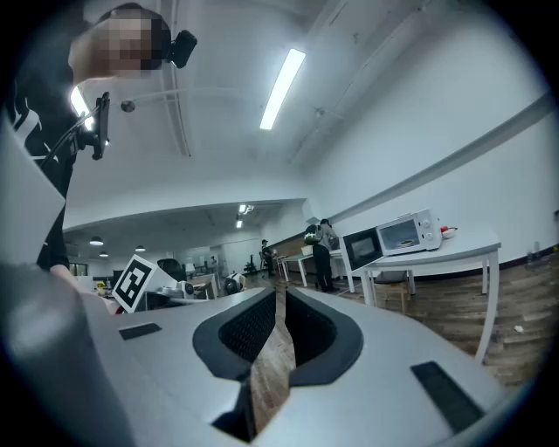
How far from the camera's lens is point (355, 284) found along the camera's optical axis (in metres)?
2.248

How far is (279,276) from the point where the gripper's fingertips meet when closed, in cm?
475.5

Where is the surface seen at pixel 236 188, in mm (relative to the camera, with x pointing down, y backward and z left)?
(-757, -2640, 931)

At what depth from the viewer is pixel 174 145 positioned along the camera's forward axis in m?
2.069

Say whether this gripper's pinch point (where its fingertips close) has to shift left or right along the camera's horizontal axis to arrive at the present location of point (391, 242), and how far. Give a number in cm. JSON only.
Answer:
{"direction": "right", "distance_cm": 98.5}

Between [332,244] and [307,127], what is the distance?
2.480 metres

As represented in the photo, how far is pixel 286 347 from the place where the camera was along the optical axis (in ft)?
3.718

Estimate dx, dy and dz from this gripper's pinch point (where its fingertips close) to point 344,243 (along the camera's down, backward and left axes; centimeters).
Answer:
(6.9, -69.5, -41.9)

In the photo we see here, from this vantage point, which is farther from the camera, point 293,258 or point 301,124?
point 293,258

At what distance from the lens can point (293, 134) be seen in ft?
7.984

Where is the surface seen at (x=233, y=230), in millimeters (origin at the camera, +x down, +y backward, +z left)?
(229, -5021, 1849)

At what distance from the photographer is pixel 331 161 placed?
2538mm

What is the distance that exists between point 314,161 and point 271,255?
355.7 cm

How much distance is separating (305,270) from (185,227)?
454.8 cm

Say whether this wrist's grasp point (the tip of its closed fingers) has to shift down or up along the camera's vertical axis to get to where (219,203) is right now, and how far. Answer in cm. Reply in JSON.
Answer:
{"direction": "up", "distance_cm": 45.6}

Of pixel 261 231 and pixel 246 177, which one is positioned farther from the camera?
pixel 261 231

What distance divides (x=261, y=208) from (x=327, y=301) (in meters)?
4.971

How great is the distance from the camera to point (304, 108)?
1.823 metres

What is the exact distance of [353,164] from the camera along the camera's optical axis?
208.7cm

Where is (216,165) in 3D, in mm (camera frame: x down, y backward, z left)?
(-1286, -2585, 1410)

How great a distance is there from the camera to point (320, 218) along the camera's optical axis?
3143mm

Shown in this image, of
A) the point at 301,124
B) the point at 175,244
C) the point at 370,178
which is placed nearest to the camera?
the point at 370,178

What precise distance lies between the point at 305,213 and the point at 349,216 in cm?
119.0

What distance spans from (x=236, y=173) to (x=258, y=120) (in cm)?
118.8

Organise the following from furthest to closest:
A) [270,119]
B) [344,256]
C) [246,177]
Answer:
[246,177]
[270,119]
[344,256]

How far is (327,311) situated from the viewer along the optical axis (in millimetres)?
66

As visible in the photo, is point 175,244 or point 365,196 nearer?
point 365,196
